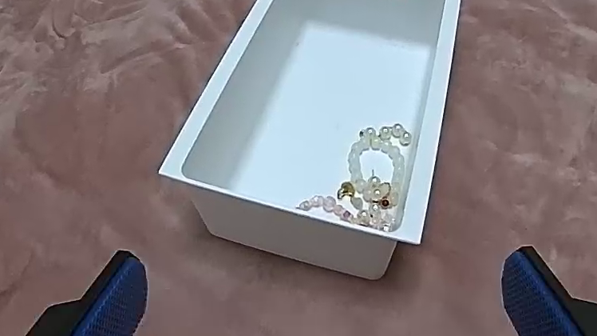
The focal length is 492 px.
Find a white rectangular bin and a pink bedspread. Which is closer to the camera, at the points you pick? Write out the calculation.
White rectangular bin: pixel (234, 83), depth ≈ 40.1 cm
Pink bedspread: pixel (594, 68), depth ≈ 49.3 cm
Comparison: 40.1 < 49.3
Closer: white rectangular bin
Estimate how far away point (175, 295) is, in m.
0.370
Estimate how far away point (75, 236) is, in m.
0.404
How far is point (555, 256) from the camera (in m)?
0.359
